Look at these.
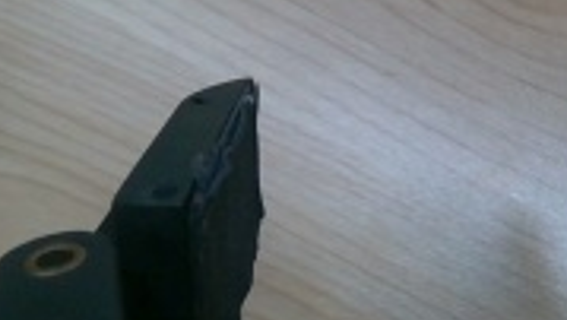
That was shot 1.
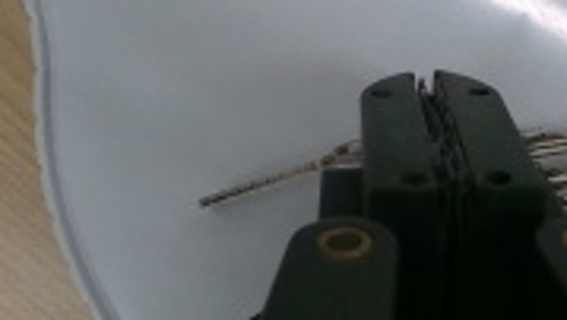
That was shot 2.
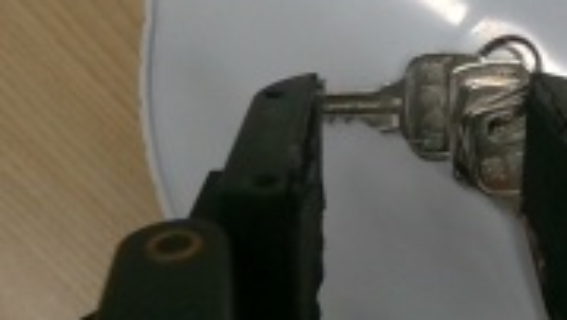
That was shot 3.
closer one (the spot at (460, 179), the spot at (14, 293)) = the spot at (460, 179)
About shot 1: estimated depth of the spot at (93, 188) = 14.8 centimetres
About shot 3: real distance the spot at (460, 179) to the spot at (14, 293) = 11.9 centimetres
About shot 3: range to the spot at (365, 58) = 15.9 centimetres
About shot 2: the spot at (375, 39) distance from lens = 13.3 centimetres
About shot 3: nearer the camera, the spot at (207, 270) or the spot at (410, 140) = the spot at (207, 270)
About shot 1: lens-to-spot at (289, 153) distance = 14.3 centimetres
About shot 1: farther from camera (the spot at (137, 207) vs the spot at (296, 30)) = the spot at (296, 30)
